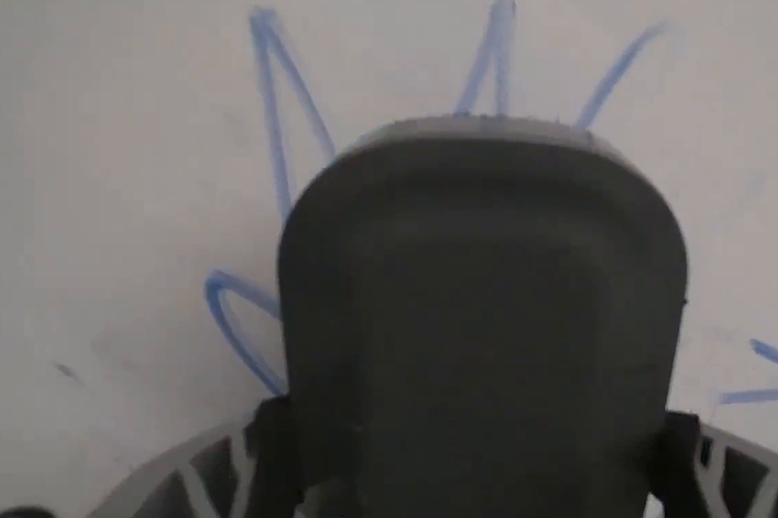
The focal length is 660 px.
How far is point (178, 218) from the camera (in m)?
0.141
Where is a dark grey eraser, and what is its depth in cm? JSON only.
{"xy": [480, 285], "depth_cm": 9.6}
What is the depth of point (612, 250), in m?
0.095
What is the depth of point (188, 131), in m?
0.135
